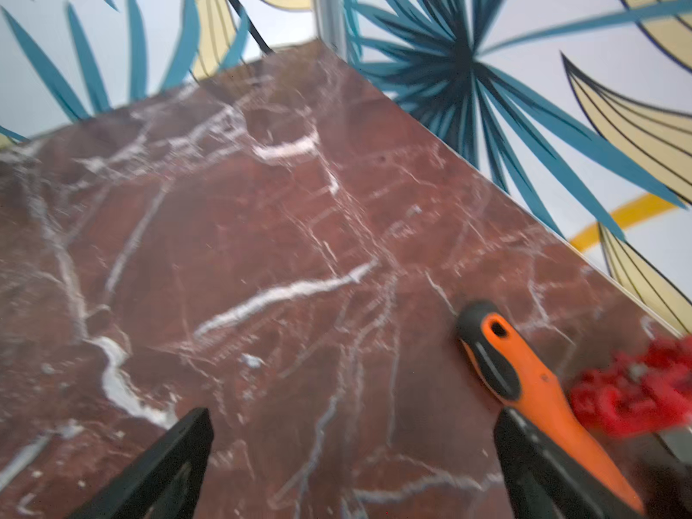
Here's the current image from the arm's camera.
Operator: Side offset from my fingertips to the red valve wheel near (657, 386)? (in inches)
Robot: 4.6 in to the right
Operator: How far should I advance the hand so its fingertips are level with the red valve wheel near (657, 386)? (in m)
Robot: approximately 0.018 m
